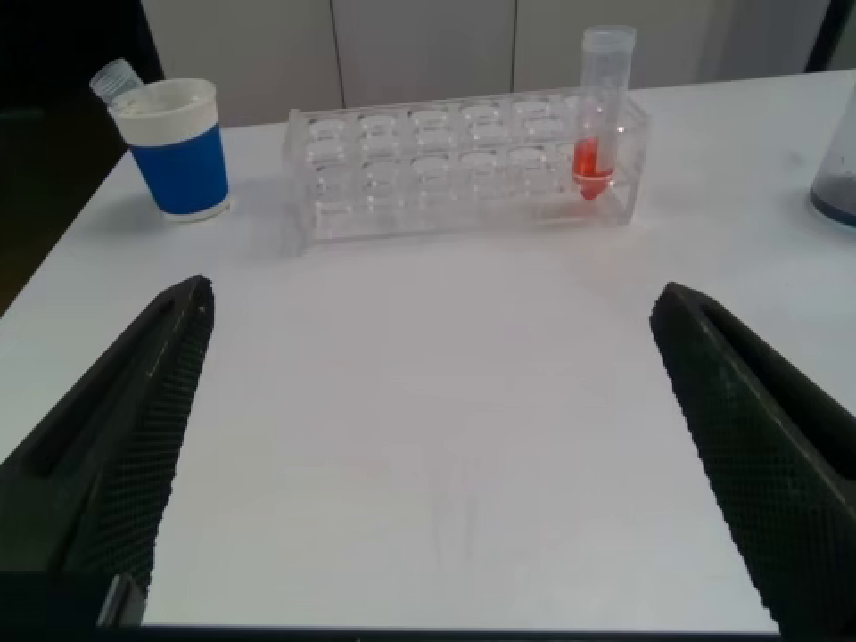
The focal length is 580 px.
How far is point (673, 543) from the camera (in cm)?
23.2
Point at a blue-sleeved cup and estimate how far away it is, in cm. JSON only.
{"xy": [164, 115], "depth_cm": 39.9}
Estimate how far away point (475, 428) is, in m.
0.28
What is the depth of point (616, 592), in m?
0.22
